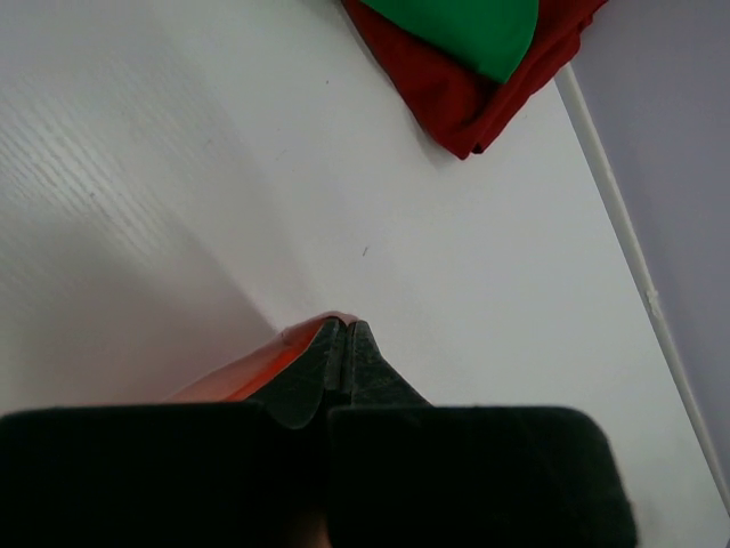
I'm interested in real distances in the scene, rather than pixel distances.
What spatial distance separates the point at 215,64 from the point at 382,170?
0.118 metres

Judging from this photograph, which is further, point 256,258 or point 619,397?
point 619,397

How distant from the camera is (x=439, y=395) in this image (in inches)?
13.37

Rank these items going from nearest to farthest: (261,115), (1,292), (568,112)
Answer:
(1,292), (261,115), (568,112)

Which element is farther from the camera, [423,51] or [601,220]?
[601,220]

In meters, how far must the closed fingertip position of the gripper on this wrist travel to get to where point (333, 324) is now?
0.012

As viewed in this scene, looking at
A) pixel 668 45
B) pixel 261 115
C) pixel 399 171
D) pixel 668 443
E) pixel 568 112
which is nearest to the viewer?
pixel 261 115

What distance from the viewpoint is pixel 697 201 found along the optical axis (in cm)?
41.7

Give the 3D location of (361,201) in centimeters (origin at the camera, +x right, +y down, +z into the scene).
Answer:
(-0.5, -5.1, 29.0)

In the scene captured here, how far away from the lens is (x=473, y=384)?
1.177ft

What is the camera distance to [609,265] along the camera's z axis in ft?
1.489

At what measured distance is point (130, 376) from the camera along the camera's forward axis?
0.224 meters

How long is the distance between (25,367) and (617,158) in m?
0.497

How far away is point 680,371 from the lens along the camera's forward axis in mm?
564

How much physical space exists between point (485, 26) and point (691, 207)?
303 millimetres

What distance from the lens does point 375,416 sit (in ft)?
0.112

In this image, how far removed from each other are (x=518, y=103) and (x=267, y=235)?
0.676 feet

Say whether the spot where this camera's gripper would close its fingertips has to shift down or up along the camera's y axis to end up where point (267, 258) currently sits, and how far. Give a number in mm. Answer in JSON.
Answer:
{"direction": "up", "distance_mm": 29}

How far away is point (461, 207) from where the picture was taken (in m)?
0.337

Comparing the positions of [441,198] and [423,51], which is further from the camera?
[441,198]

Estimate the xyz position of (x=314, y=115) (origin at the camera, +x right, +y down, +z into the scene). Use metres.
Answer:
(-0.033, -0.099, 0.268)

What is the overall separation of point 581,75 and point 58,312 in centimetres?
44.4

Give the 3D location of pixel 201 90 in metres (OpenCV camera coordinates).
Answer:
(-0.088, -0.100, 0.233)

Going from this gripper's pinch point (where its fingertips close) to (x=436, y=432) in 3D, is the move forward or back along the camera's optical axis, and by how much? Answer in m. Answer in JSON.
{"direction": "back", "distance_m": 0.116}

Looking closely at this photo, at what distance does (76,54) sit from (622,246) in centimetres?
48.6

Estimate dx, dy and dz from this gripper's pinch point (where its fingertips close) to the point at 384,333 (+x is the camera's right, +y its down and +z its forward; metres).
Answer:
(0.017, 0.021, 0.158)

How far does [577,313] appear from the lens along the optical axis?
430mm
